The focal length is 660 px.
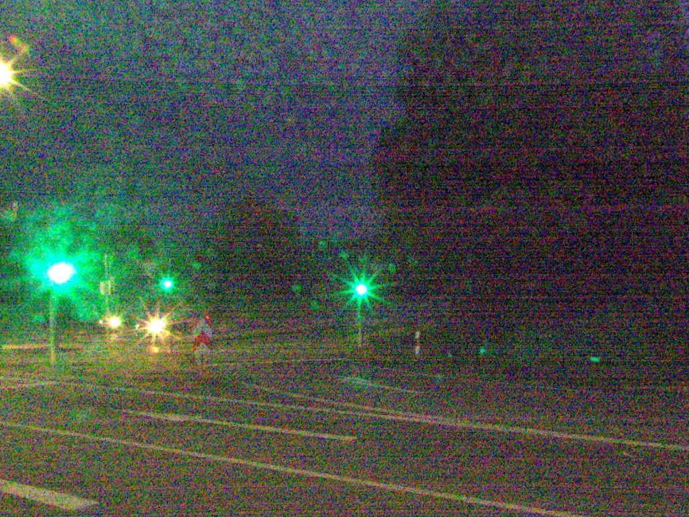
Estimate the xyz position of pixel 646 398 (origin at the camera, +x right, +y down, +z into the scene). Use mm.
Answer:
(5776, 2558, 11953)

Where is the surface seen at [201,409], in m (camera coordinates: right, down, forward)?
(-2.31, 2.38, 10.95)

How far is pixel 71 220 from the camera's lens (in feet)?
199

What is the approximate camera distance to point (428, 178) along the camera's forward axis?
23.5 meters

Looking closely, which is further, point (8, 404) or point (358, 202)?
point (358, 202)

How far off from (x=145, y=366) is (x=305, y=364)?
16.2 feet

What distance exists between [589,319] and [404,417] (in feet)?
33.8

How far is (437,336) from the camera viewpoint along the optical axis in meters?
26.6

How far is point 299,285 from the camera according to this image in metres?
71.8

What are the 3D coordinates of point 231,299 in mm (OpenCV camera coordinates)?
(-10418, 3751, 62942)

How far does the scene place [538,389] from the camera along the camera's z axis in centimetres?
1360

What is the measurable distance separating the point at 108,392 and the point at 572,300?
13.2 meters

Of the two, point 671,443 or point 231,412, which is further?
point 231,412

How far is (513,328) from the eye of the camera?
21.7 m

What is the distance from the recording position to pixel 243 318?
53665mm

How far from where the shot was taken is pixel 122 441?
26.8ft

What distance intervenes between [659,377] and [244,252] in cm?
5975

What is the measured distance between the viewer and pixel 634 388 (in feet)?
43.9

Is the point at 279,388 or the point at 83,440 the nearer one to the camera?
the point at 83,440

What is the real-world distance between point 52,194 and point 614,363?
16053mm

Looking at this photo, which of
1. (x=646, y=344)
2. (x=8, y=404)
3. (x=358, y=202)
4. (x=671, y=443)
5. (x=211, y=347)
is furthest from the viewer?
(x=358, y=202)

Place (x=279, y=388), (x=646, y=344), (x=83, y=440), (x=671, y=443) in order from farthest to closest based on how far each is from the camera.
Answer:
(x=646, y=344) > (x=279, y=388) > (x=83, y=440) > (x=671, y=443)

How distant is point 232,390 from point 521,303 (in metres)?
10.8
